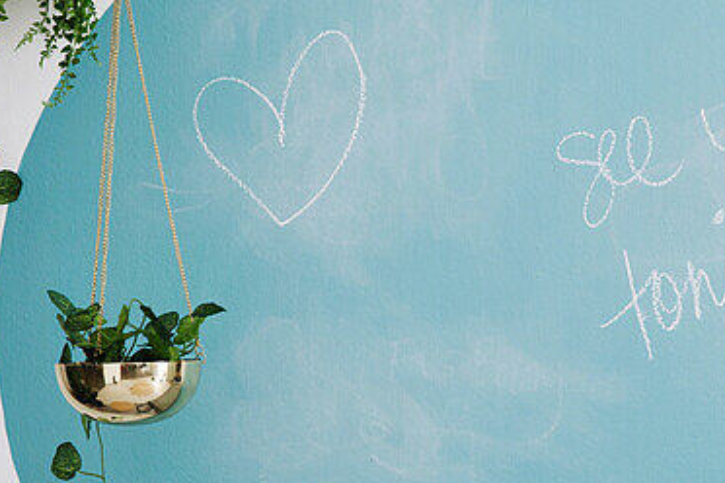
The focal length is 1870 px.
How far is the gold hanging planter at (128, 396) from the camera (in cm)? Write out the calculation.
Edge pixels: (58, 384), (198, 381)
True size ≈ 17.4 cm
Apparent size = √((198 - 58)² + (384 - 381)²) = 140 px
Distance = focal length × true size / apparent size = 1870 × 17.4 / 140 = 232.4 cm
